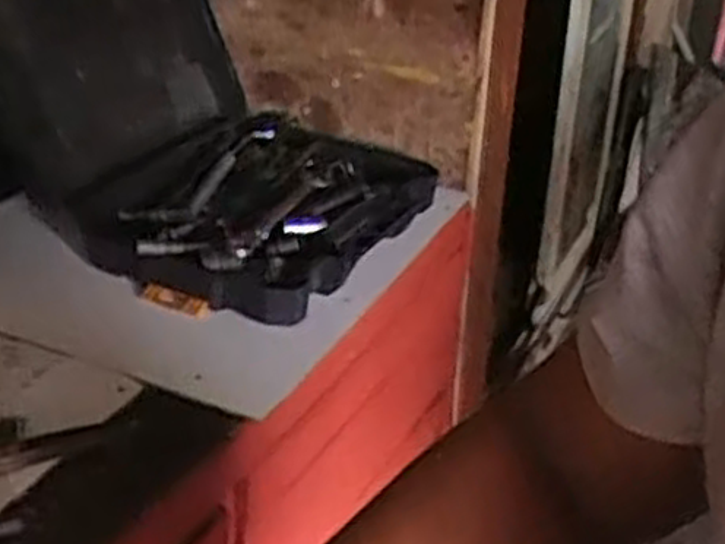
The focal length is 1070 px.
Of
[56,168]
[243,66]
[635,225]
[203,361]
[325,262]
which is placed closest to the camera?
[635,225]

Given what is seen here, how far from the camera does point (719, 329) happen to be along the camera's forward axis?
0.318 metres

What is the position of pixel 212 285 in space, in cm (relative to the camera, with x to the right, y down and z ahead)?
(-17.4, 1.6, 123.4)

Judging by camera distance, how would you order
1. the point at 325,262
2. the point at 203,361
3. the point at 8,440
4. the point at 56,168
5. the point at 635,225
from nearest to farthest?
the point at 635,225 < the point at 8,440 < the point at 203,361 < the point at 325,262 < the point at 56,168

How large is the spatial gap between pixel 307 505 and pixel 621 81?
147.6 cm

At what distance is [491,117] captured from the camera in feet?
5.062

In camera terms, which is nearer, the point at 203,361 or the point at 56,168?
the point at 203,361

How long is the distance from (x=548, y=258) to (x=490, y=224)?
610 mm

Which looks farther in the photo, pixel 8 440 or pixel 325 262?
pixel 325 262

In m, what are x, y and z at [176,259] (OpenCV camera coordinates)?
(-0.213, -0.014, 1.217)

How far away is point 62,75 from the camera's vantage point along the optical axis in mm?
1343

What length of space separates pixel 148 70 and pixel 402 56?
1.159 ft

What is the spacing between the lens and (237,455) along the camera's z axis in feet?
3.532

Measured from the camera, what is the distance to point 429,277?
58.02 inches

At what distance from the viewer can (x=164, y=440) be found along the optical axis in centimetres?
103.8

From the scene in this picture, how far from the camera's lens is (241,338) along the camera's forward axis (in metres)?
1.191

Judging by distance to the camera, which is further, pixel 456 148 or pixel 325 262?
pixel 456 148

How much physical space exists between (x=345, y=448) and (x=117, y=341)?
0.328m

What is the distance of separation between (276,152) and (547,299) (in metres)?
0.984

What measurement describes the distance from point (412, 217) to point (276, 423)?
390 mm

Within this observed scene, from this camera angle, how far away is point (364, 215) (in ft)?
4.465

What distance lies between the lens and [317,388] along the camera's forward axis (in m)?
1.210

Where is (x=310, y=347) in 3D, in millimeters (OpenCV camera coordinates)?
(-58, 83, 1187)
